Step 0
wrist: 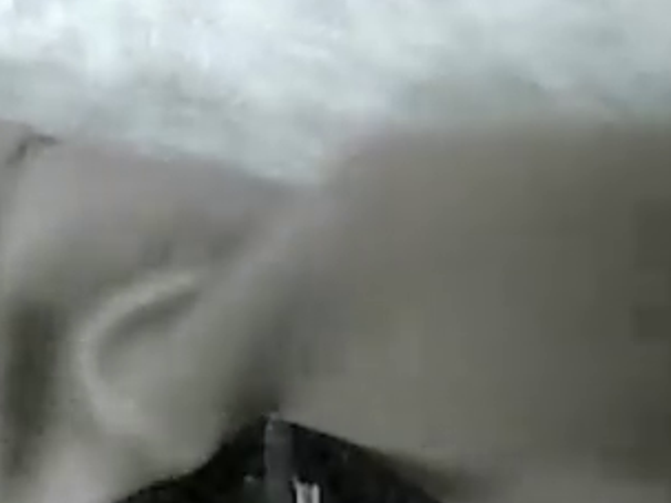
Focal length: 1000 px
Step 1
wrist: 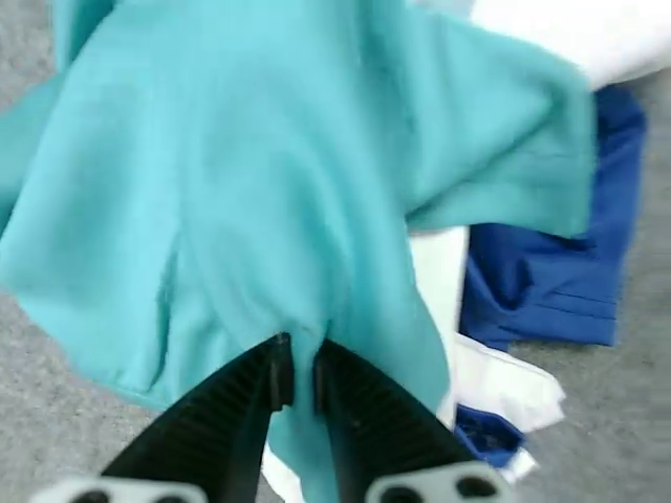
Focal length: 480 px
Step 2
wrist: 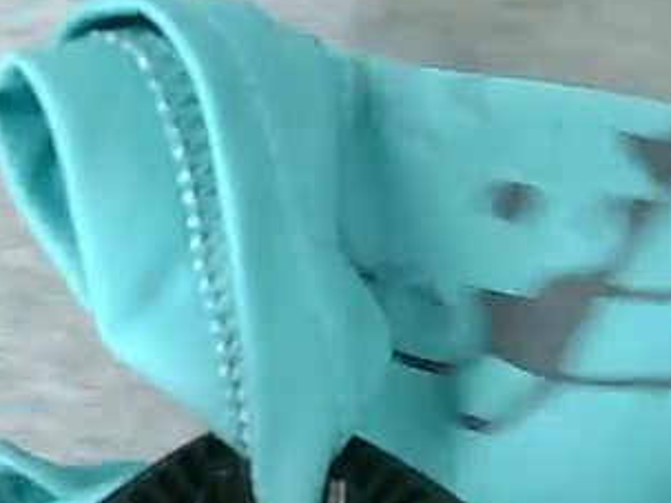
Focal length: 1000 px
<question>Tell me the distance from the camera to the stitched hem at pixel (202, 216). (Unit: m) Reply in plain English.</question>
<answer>Looks like 0.11 meters.</answer>
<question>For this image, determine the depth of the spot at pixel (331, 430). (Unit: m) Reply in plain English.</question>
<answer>Close to 0.12 meters.</answer>
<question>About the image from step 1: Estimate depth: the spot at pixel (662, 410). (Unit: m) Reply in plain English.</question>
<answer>0.20 meters.</answer>
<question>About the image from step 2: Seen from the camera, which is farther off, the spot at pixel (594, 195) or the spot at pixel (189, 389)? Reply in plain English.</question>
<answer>The spot at pixel (594, 195) is the more distant one.</answer>
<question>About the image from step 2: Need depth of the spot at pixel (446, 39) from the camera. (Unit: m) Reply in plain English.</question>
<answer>Roughly 0.20 meters from the viewpoint.</answer>
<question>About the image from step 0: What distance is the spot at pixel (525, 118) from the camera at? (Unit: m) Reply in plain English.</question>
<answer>Around 0.10 meters.</answer>
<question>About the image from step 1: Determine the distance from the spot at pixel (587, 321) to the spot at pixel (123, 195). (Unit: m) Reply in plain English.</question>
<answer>0.17 meters</answer>
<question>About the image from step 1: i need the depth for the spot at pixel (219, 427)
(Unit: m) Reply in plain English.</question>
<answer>Approximately 0.09 meters.</answer>
